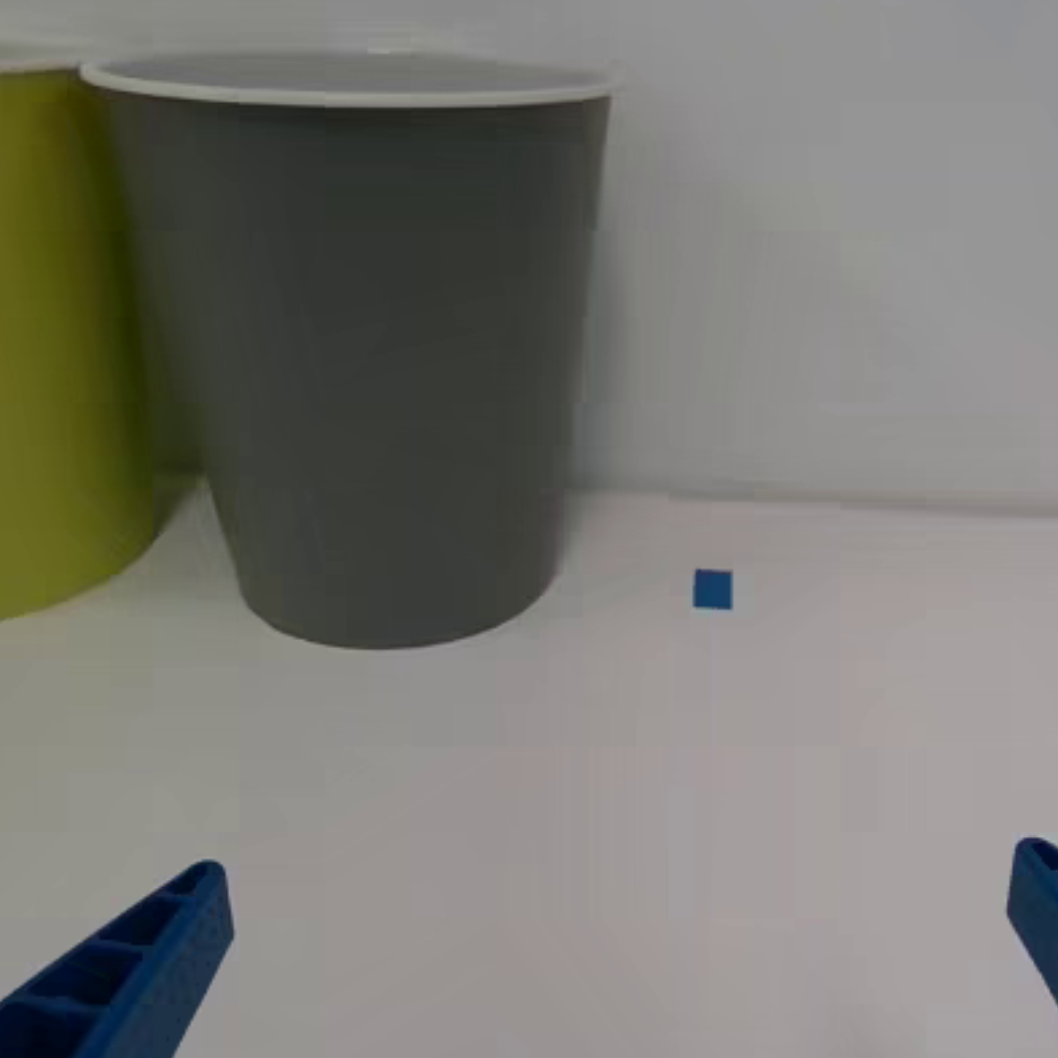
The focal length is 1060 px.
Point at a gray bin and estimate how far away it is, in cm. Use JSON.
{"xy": [385, 350], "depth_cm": 39.1}
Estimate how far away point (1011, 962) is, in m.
0.335
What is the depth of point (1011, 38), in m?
0.491
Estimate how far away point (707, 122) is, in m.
0.517
